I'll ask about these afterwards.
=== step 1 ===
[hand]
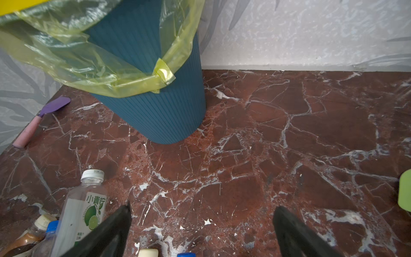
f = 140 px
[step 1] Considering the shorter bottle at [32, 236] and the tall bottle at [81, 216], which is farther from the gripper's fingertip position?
the shorter bottle

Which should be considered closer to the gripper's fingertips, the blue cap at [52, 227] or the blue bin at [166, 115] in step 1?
the blue bin

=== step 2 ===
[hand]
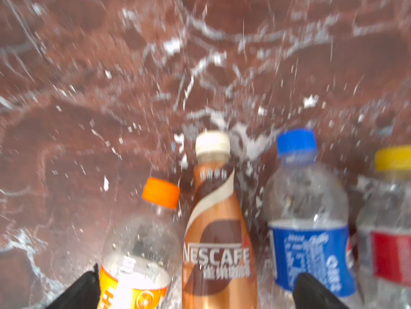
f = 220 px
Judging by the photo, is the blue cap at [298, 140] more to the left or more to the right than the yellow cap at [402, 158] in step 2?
left

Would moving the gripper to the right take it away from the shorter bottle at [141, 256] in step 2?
yes

